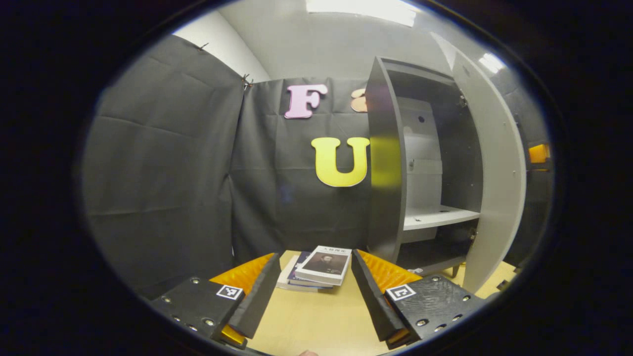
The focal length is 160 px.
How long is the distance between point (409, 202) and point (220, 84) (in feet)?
5.093

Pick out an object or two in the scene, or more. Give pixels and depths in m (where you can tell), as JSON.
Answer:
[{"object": "light wooden tabletop", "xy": [316, 326]}, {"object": "white portrait cover", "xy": [319, 267], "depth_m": 0.546}]

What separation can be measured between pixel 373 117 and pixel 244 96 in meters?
1.097

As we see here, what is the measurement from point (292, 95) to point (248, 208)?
103.3 cm

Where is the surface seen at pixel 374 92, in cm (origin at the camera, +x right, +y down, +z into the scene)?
(26.1, -43.1, 56.2)

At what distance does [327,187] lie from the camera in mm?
964

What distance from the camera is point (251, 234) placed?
986 mm

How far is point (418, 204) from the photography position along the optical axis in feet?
2.141

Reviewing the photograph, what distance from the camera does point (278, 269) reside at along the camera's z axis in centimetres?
14.4

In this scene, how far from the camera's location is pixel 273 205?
994mm

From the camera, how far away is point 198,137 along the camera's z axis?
0.739 m

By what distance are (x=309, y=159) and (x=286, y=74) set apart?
286.4 cm

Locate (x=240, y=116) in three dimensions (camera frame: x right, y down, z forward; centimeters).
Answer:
(-59.2, -56.4, 106.3)

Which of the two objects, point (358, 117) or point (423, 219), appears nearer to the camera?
point (423, 219)

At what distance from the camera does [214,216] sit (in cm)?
81.5

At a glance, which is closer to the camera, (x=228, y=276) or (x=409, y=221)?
(x=228, y=276)

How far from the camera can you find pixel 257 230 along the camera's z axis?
99.1cm

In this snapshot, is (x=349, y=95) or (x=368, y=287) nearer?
(x=368, y=287)
